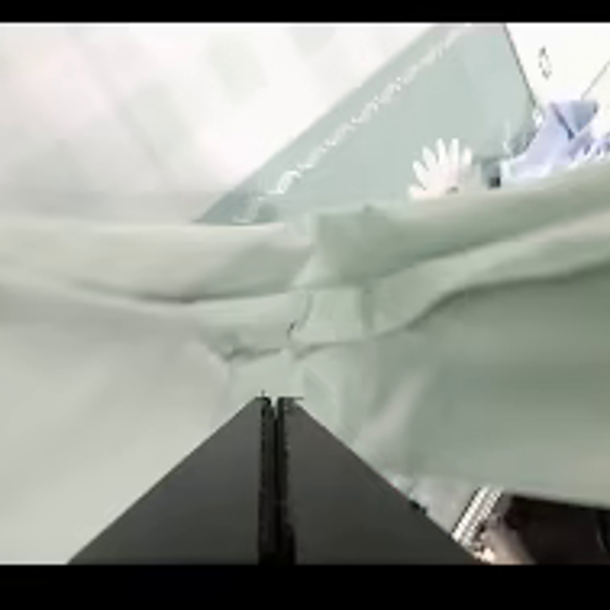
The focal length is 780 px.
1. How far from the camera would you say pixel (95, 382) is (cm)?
40.2 cm.
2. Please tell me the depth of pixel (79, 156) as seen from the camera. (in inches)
15.8 in.
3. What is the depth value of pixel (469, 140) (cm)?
64.6 cm.
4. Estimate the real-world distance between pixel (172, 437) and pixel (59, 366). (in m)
0.079 m.
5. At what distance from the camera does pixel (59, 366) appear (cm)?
38.9 cm.
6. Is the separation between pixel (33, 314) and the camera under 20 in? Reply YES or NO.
YES.
